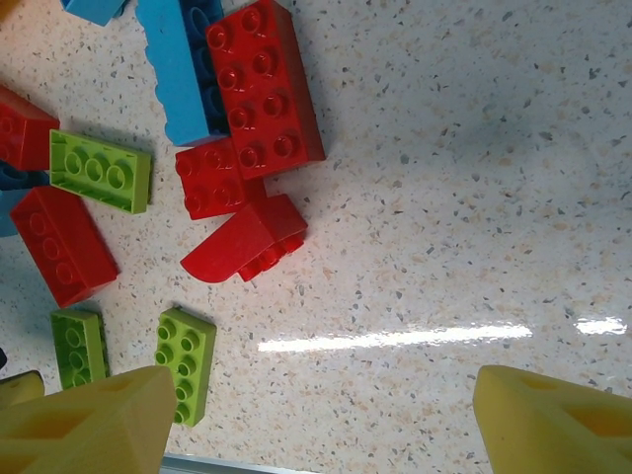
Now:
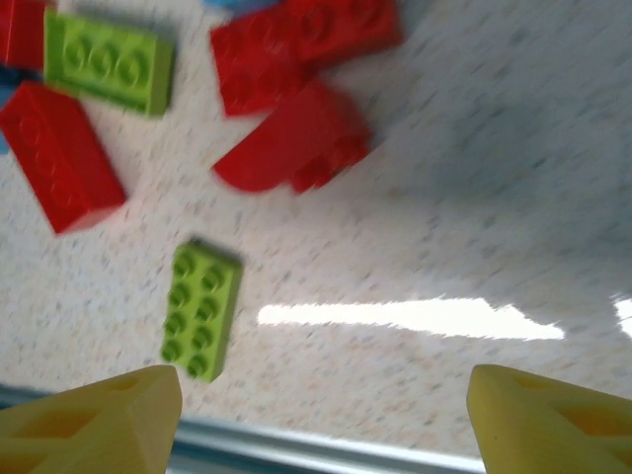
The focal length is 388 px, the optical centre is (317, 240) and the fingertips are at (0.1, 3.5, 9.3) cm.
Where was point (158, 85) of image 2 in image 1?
[140, 187]
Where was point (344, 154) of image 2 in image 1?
[280, 251]
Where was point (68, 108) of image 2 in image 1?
[69, 203]
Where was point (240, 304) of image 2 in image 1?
[215, 358]
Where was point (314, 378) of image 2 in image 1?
[279, 420]
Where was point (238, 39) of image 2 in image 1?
[197, 165]
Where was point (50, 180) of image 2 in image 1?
[55, 263]
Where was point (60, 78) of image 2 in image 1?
[63, 181]
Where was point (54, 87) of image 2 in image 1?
[58, 186]
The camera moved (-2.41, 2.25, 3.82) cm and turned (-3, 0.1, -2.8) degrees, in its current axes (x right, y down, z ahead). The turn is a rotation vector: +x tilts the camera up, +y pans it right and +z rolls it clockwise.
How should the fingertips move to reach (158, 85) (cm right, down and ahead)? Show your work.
Match in image 1: (140, 187)
Lens distortion: small
With the camera's turn undone = (140, 187) rotated by (3, -0.1, 2.8) degrees = (141, 157)
Shift in y = 157 − 85 = 72 px
Pixels from centre = 157 − 240 = -83 px
Depth = (focal length × move down − pixels from centre × move ahead) / shift = (388 × 2.25 − (-83) × 3.82) / 72 = (873 − (-317.06)) / 72 = 1190.06 / 72 = 16.5 cm
Right of the camera = (x − centre x) × depth / focal length = (158 − 317) × 16.5 / 388 = -6.8 cm
Down from the camera = (y − centre y) × depth / focal length = (85 − 240) × 16.5 / 388 = -6.6 cm
Offset = (right, down, depth) − fingertips = (-6.8, -6.6, 16.5) − (0.1, 3.5, 9.3) = (-6.9, -10.1, 7.2) cm
If I closed now, would that point be between the fingertips? no
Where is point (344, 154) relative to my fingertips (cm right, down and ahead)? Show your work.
Match in image 1: (280, 251)
Lens distortion: small
With the camera's turn undone = (280, 251) rotated by (3, -0.1, 2.8) degrees = (279, 229)
Shift in y = 229 − 154 = 75 px
Pixels from centre = 229 − 240 = -11 px
Depth = (focal length × move down − pixels from centre × move ahead) / shift = (388 × 2.25 − (-11) × 3.82) / 75 = (873 − (-42.02)) / 75 = 915.02 / 75 = 12.2 cm
Right of the camera = (x − centre x) × depth / focal length = (344 − 317) × 12.2 / 388 = 0.8 cm
Down from the camera = (y − centre y) × depth / focal length = (154 − 240) × 12.2 / 388 = -2.7 cm
Offset = (right, down, depth) − fingertips = (0.8, -2.7, 12.2) − (0.1, 3.5, 9.3) = (0.7, -6.2, 2.9) cm
If I closed now, would that point be between the fingertips? no
